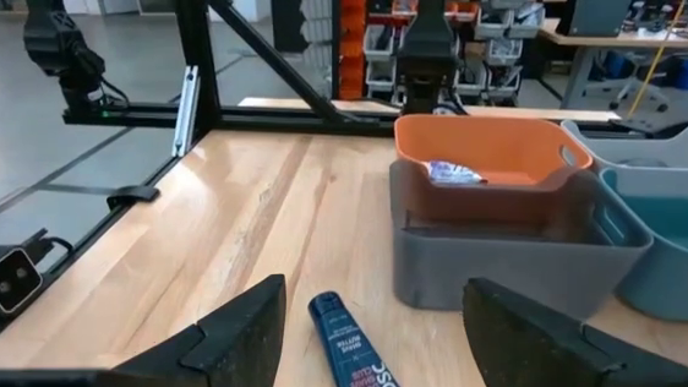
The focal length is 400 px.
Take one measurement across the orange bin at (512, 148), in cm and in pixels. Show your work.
Physical size ≈ 21.6 cm
Opposite edges: (397, 146), (590, 155)
Size in the image = sqrt((590 - 397)^2 + (155 - 146)^2) = 193 px
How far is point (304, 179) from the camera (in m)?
0.542
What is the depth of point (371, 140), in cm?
65.3
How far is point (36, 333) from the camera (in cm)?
32.1
